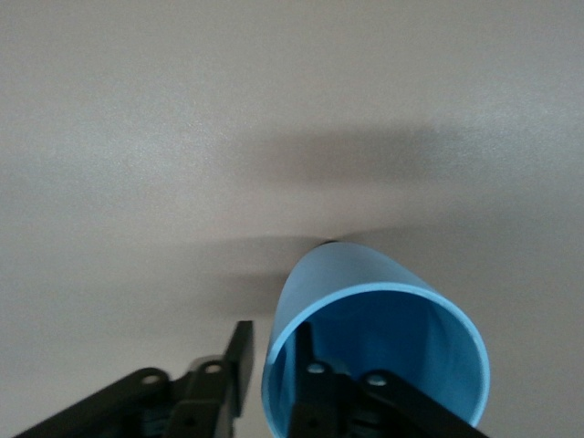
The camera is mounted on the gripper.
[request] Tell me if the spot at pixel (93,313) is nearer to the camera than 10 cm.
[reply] no
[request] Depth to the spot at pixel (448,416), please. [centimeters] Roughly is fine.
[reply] The spot at pixel (448,416) sits 9 cm from the camera.
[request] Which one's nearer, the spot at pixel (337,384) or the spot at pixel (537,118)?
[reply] In this photo, of the spot at pixel (337,384) and the spot at pixel (537,118), the one closer to the camera is the spot at pixel (337,384).
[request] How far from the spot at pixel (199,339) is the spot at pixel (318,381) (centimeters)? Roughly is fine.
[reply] The straight-line distance between the spot at pixel (318,381) and the spot at pixel (199,339) is 13 cm.
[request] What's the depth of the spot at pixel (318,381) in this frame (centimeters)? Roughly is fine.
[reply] The depth of the spot at pixel (318,381) is 11 cm.
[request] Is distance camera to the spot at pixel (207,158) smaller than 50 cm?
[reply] yes
